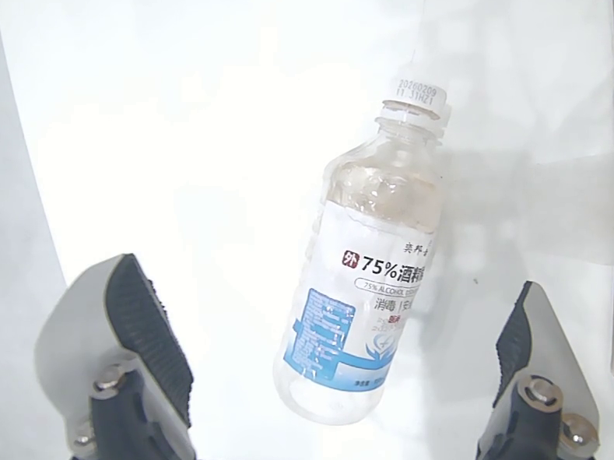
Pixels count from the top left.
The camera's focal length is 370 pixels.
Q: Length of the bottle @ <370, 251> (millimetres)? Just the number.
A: 172
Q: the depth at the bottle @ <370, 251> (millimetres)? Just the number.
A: 170
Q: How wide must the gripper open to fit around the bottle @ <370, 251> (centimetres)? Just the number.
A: 6
